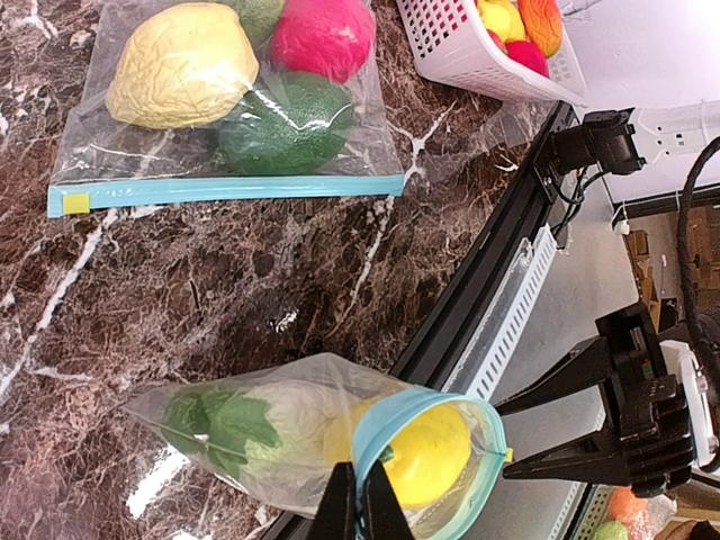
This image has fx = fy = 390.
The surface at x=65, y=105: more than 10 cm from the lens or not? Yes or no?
Yes.
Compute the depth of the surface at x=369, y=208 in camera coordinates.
Around 29.8 cm.
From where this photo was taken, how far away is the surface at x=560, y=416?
Around 46.3 cm.
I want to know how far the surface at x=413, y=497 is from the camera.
Around 12.4 cm.
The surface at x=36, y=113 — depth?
Around 16.2 cm.
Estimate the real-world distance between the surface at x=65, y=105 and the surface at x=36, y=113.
Around 1.9 cm.
